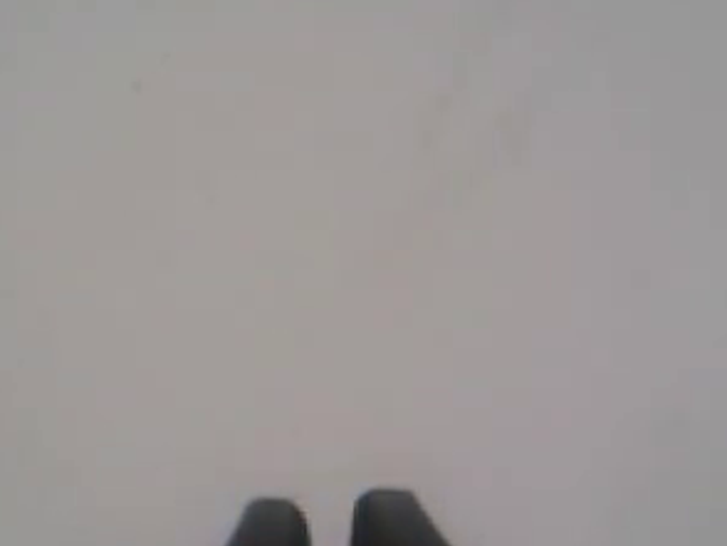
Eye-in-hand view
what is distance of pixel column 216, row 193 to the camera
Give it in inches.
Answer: approximately 12.2 inches
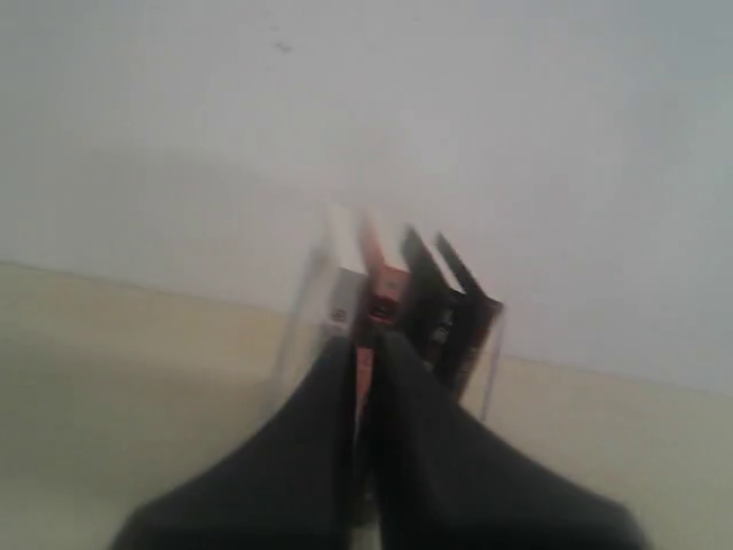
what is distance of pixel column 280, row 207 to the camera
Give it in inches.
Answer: approximately 26.7 inches
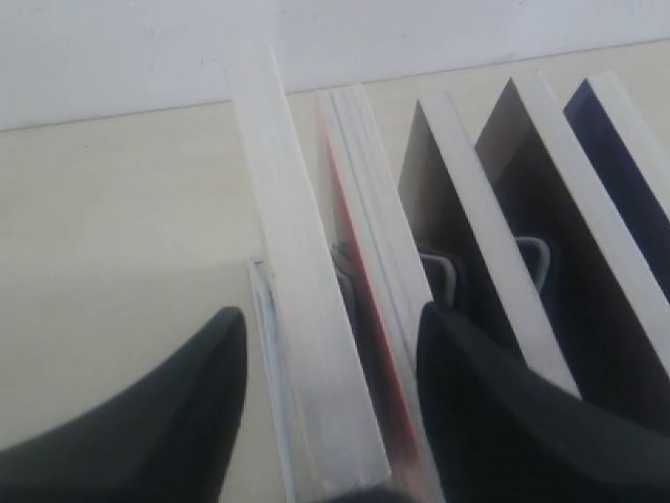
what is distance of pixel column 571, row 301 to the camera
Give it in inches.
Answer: approximately 7.0 inches
